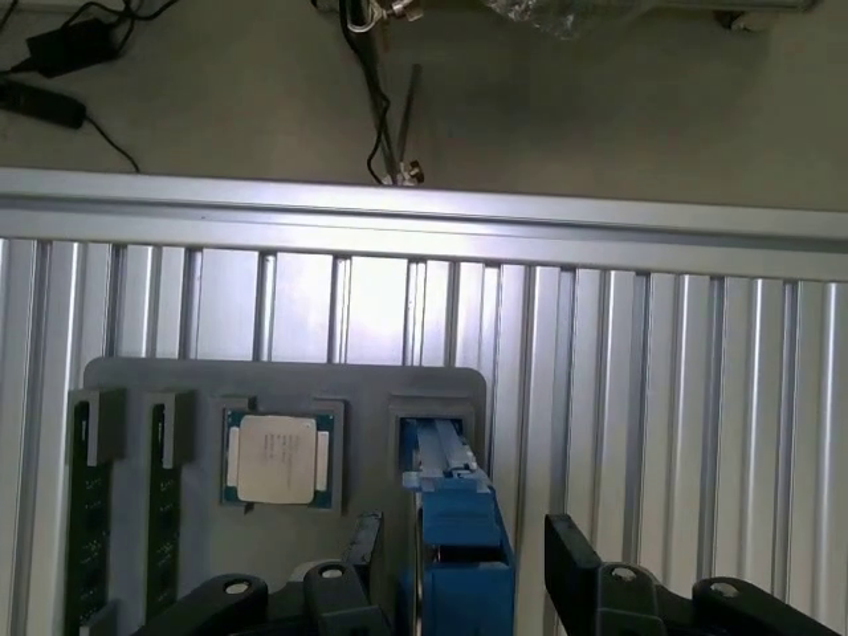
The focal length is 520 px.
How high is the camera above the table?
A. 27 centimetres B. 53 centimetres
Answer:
A
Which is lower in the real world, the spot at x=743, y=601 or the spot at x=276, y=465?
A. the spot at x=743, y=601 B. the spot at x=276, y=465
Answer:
B
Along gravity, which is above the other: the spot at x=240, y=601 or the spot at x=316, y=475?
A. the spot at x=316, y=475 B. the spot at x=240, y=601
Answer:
B
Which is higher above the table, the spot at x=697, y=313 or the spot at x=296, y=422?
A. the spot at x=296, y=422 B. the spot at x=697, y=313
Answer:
A
